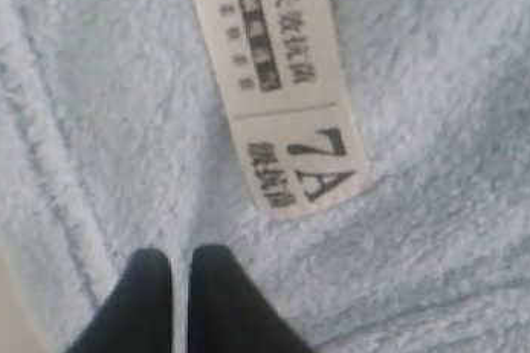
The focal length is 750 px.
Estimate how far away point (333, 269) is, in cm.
14.0
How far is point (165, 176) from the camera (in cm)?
13.5
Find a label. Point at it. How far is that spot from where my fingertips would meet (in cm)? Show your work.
Where the fingertips would meet: at (187, 339), depth: about 12.0 cm
Label: at (272, 35), depth: about 12.0 cm
Ahead = object depth - fingertip depth = 12.0 - 12.0 = 0.0 cm
Right of the fingertips: about 1.4 cm
Down from the fingertips: about -4.8 cm
Distance = sqrt(ahead^2 + right^2 + down^2) = sqrt(0.0^2 + 1.4^2 + (-4.8)^2) = 5.0 cm
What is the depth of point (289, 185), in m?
0.131
